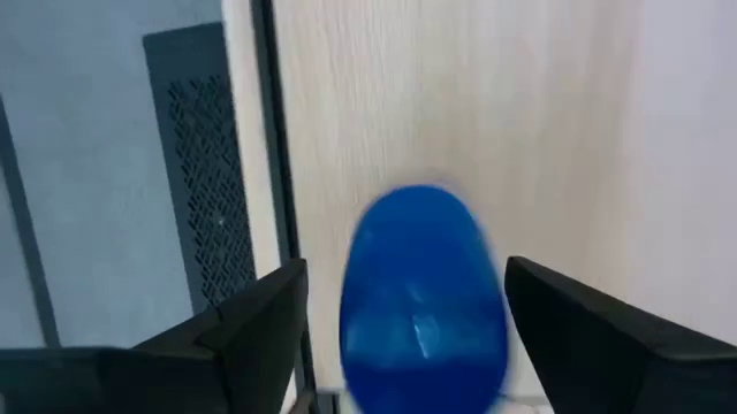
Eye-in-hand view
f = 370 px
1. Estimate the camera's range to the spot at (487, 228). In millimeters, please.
161 millimeters, roughly.
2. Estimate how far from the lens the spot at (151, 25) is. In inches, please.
42.0 inches from the camera.
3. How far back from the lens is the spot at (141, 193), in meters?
Around 1.170 meters.
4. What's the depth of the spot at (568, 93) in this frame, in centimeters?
Depth: 14.7 centimeters.
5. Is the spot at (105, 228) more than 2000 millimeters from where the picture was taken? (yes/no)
no
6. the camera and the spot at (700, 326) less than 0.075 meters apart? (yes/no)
no
